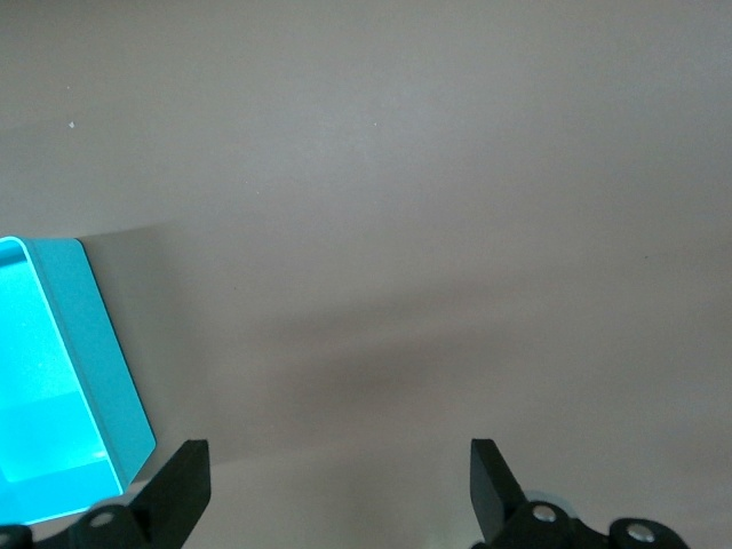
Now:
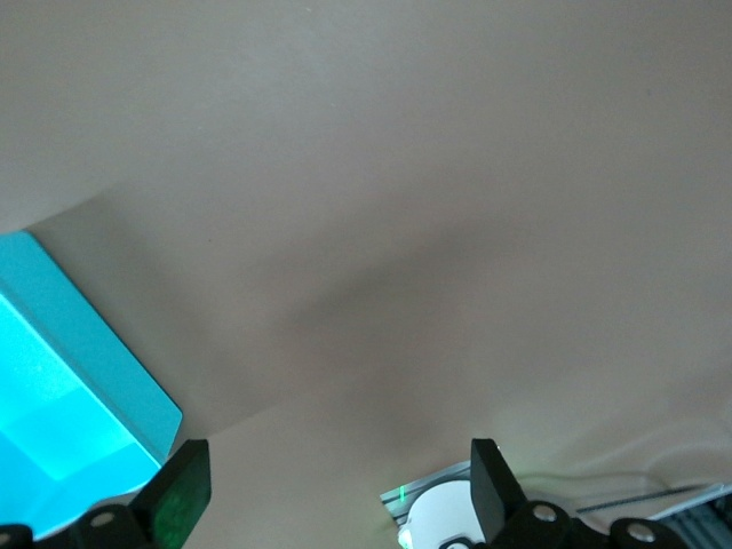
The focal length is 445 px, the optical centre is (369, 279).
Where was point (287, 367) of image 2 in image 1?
[269, 424]
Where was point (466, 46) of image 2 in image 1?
[497, 183]
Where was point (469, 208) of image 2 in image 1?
[472, 318]
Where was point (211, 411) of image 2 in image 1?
hidden
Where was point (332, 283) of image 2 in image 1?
[333, 354]
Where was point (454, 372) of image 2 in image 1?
[425, 469]
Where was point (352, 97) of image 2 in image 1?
[393, 200]
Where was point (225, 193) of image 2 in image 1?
[261, 252]
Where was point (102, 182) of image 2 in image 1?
[159, 216]
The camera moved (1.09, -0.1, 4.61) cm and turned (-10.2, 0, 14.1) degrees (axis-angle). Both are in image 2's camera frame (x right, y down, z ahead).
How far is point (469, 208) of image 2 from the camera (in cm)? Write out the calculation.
Same point in image 1: (472, 318)
Lens distortion: small
With the camera's turn undone = (472, 318) rotated by (10.2, 0, -14.1) degrees = (469, 213)
Disparity in y = 213 - 208 = 5 px, too small to triangulate
Depth by eye ≈ 51.8 cm
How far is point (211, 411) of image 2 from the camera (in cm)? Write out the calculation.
Same point in image 1: hidden, so can't triangulate
Depth by eye ≈ 60.2 cm
